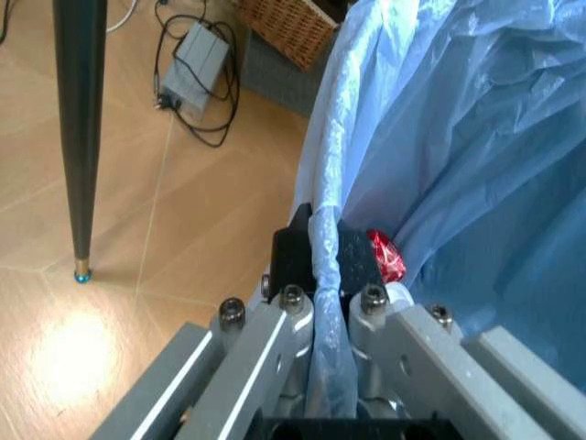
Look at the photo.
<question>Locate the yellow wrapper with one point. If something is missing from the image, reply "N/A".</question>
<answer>N/A</answer>
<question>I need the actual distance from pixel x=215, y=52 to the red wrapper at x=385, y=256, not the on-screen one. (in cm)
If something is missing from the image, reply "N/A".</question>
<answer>93.9</answer>
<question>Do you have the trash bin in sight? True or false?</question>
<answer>True</answer>
